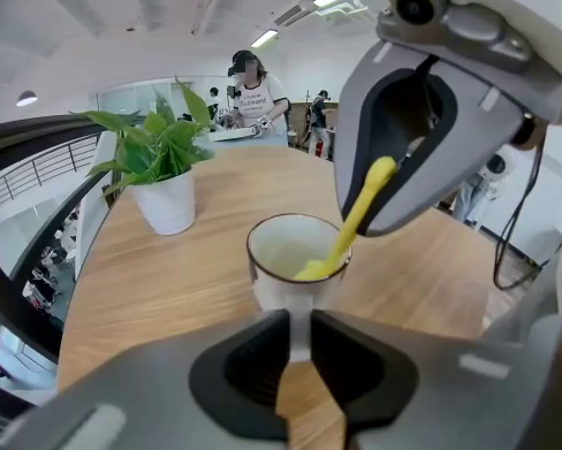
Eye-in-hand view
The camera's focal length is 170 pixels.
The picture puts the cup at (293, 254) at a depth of 15.2 cm.
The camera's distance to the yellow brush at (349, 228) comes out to 9.2 cm.
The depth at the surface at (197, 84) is 375.4 cm.
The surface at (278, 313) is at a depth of 10.1 cm.
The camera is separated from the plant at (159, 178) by 21.7 cm.
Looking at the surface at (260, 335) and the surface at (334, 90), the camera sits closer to the surface at (260, 335).
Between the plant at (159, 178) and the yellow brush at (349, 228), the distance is 25.2 cm.
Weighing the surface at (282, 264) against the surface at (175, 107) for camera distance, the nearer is the surface at (282, 264).
